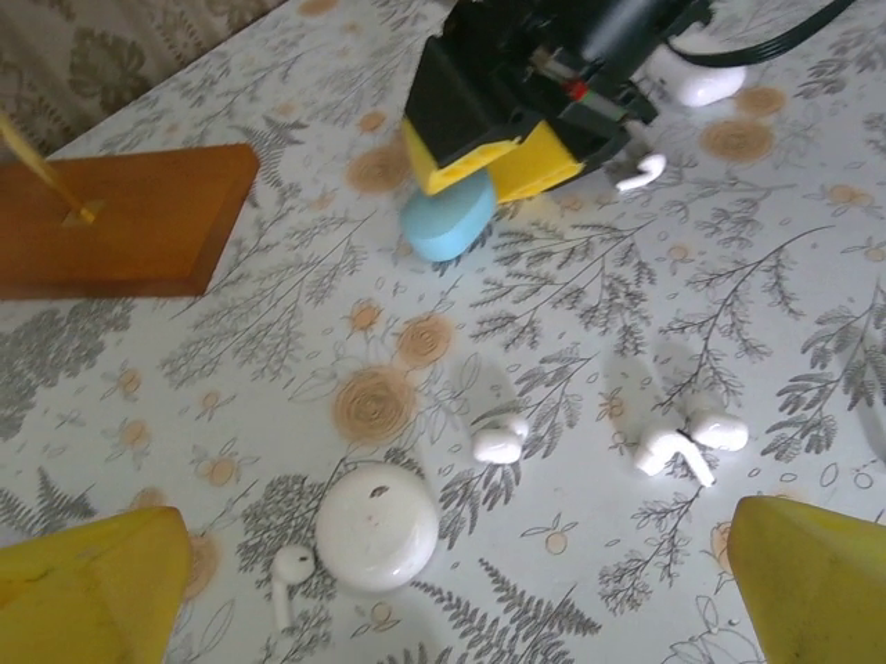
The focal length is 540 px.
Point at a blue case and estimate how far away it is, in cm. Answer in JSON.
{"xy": [447, 222], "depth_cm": 28.2}
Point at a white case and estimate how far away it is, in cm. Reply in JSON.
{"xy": [377, 523], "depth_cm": 20.7}
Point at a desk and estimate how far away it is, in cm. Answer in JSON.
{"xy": [277, 346], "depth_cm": 29.1}
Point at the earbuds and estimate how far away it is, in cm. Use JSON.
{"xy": [497, 440], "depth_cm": 22.6}
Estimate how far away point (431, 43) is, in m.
0.238
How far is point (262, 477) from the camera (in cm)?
24.9
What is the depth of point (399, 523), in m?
0.206
